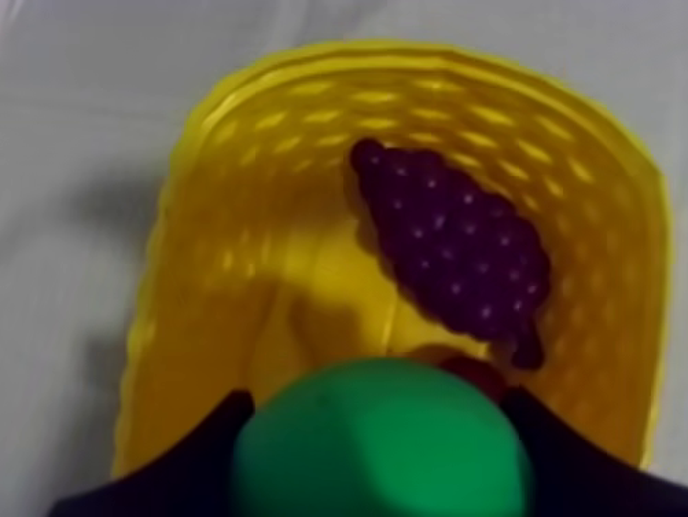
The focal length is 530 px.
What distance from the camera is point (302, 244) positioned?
28.7cm

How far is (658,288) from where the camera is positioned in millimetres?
177

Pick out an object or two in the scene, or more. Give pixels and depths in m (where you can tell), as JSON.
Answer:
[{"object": "yellow basket", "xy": [591, 178], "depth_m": 0.214}, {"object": "pear", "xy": [379, 443]}]

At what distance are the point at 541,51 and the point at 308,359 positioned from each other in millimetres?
239

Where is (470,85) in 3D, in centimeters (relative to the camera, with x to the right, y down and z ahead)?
(5.2, -7.2, 20.8)

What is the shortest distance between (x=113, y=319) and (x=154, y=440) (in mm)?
140

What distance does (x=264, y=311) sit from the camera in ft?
0.901

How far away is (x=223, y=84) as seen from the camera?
0.639ft

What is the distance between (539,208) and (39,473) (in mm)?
346

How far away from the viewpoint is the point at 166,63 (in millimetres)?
329

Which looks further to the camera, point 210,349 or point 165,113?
point 165,113

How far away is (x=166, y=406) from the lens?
0.630 ft

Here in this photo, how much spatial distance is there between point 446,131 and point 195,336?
14.9 cm

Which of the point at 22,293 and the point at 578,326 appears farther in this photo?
the point at 22,293

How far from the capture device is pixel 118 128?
324 millimetres

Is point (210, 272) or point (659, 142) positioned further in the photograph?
point (659, 142)

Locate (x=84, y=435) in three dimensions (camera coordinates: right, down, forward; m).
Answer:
(-0.163, 0.109, 0.290)

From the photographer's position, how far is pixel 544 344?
25.2cm
